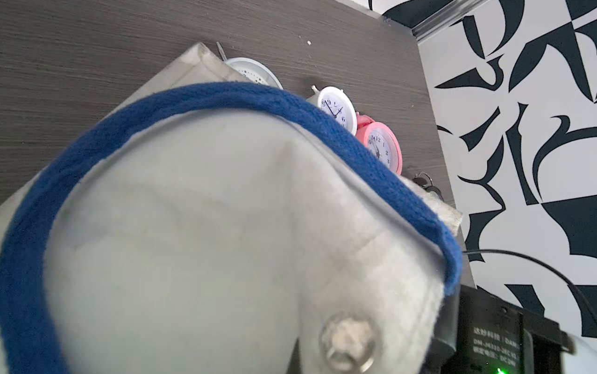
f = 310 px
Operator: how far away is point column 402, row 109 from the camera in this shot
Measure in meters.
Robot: Looks like 0.694 meters.
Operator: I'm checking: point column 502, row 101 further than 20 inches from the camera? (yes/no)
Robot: yes
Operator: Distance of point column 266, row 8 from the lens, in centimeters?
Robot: 49.4 centimeters, roughly.
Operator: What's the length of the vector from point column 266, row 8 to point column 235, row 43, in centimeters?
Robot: approx 10.0 centimeters
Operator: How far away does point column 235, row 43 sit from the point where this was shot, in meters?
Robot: About 0.442 meters from the camera.
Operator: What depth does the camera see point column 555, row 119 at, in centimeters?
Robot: About 63.1 centimeters.
